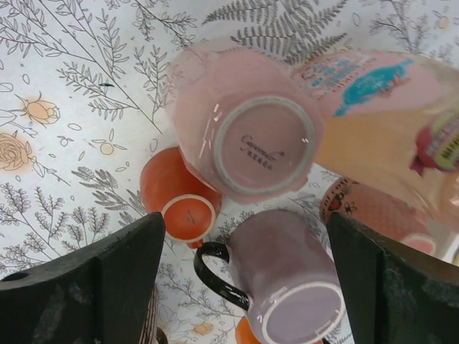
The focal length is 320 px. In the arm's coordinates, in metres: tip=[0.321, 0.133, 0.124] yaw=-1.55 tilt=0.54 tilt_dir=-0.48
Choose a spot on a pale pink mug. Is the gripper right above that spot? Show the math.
Pale pink mug: pixel (255, 132)
Going straight down, the gripper lands at: (241, 209)
Offset right in the image ~ 0.005 m
Offset up in the image ~ 0.041 m
Image right, in the arm's axes = (cos(yaw), sin(yaw)) = (cos(-1.55), sin(-1.55)) = (0.021, -1.000)
Image up, in the arm's axes = (-sin(yaw), cos(yaw)) = (1.000, 0.021)
Move = offset right * image right + offset up * image up = 0.005 * (0.021, -1.000) + 0.041 * (1.000, 0.021) = (0.041, -0.004) m
Goal = tip + move = (0.321, 0.133) + (0.041, -0.004) = (0.362, 0.129) m
Length of the move = sqrt(0.041**2 + (-0.004)**2) = 0.041 m
Lined up (within 0.02 m)? 0.041 >= 0.02, so no
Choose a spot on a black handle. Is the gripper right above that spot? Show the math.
Black handle: pixel (222, 289)
Going straight down, the gripper lands at: (241, 209)
Offset right in the image ~ -0.003 m
Offset up in the image ~ -0.097 m
Image right, in the arm's axes = (cos(yaw), sin(yaw)) = (cos(-1.55), sin(-1.55)) = (0.021, -1.000)
Image up, in the arm's axes = (-sin(yaw), cos(yaw)) = (1.000, 0.021)
Move = offset right * image right + offset up * image up = -0.003 * (0.021, -1.000) + (-0.097) * (1.000, 0.021) = (-0.097, 0.001) m
Goal = tip + move = (0.321, 0.133) + (-0.097, 0.001) = (0.224, 0.134) m
Length of the move = sqrt((-0.097)**2 + 0.001**2) = 0.097 m
Lined up (within 0.02 m)? 0.097 >= 0.02, so no
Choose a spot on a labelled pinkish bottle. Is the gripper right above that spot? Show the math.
Labelled pinkish bottle: pixel (409, 125)
Going straight down, the gripper lands at: (241, 209)
Offset right in the image ~ 0.066 m
Offset up in the image ~ 0.044 m
Image right, in the arm's axes = (cos(yaw), sin(yaw)) = (cos(-1.55), sin(-1.55)) = (0.021, -1.000)
Image up, in the arm's axes = (-sin(yaw), cos(yaw)) = (1.000, 0.021)
Move = offset right * image right + offset up * image up = 0.066 * (0.021, -1.000) + 0.044 * (1.000, 0.021) = (0.045, -0.065) m
Goal = tip + move = (0.321, 0.133) + (0.045, -0.065) = (0.366, 0.068) m
Length of the move = sqrt(0.045**2 + (-0.065)**2) = 0.079 m
Lined up (within 0.02 m)? 0.079 >= 0.02, so no
